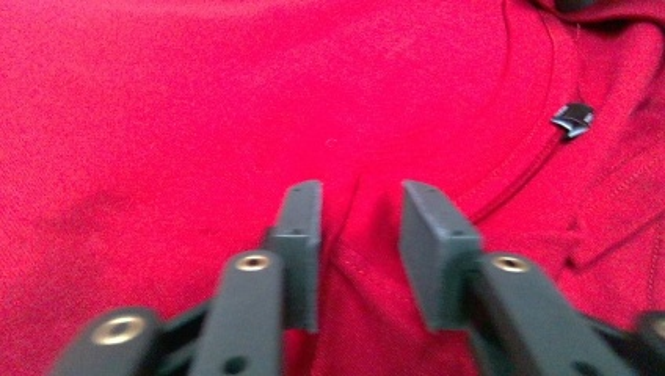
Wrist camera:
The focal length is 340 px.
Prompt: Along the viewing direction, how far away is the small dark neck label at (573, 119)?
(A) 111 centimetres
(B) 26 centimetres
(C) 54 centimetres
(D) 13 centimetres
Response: D

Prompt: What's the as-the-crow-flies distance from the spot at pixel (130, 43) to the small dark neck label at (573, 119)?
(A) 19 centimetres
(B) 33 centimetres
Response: A

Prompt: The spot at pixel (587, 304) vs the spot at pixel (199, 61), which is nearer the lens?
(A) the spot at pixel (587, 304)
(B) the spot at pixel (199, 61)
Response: A

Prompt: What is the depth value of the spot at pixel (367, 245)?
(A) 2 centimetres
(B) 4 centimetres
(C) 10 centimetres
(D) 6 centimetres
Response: C

